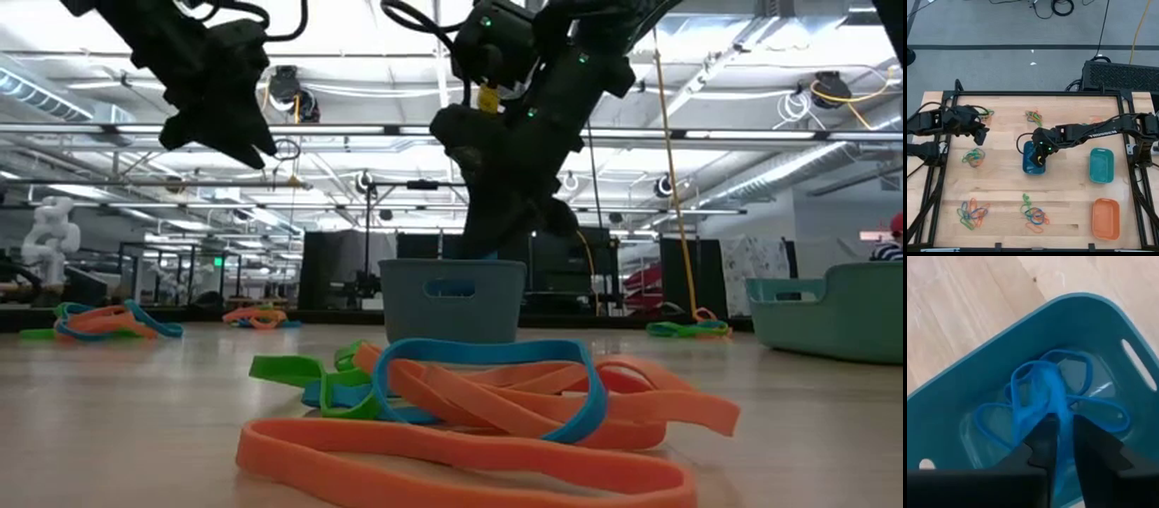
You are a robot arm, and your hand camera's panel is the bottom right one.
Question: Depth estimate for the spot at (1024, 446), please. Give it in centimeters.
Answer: Roughly 7.0 cm from the viewpoint.

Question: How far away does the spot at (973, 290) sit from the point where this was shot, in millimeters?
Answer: 210 mm or so.

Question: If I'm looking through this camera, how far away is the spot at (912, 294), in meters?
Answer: 0.230 m, roughly.

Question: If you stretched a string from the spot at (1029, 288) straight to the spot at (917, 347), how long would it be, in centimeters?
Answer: Around 12.0 cm, point to point.

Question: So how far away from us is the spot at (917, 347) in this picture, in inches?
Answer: I'd say 8.6 in.

